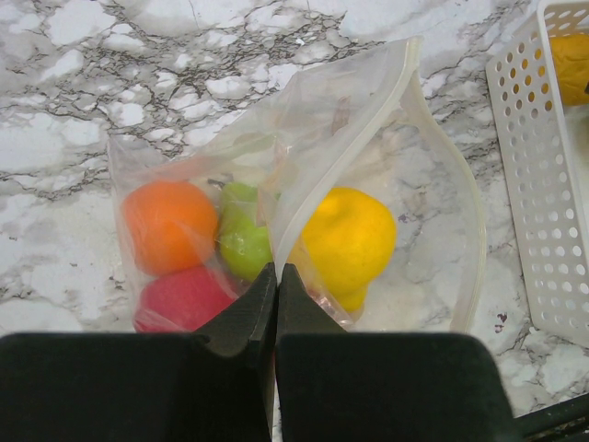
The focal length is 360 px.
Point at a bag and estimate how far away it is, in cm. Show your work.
Pixel: (271, 151)
Edges: (120, 243), (472, 177)
Size in the image = √((472 - 120)² + (243 - 177)²) = 358 px
Real size ≈ 33.4 cm
Depth = focal length · real size / size in the image = 360 · 33.4 / 358 = 33.6 cm
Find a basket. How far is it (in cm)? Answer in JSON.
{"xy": [537, 149], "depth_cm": 30.7}
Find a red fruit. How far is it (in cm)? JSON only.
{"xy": [180, 301], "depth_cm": 24.3}
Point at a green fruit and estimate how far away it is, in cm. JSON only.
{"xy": [244, 241], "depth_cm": 25.7}
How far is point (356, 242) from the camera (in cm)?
21.5
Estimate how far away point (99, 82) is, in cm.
32.1
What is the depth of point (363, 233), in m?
0.218
